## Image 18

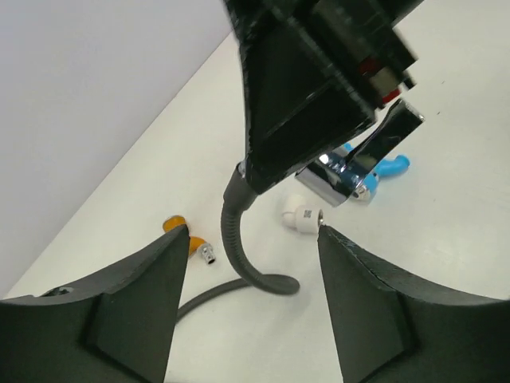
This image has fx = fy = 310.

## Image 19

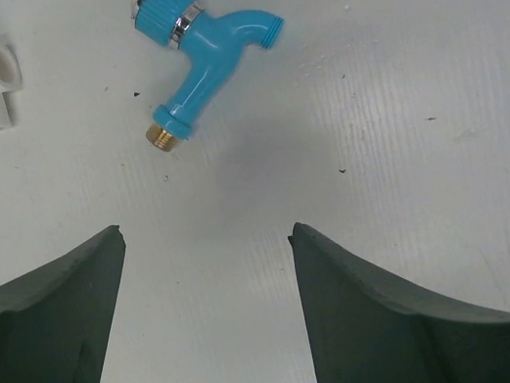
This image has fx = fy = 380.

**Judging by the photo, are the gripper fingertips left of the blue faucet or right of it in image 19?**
Right.

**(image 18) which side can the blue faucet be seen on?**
Right.

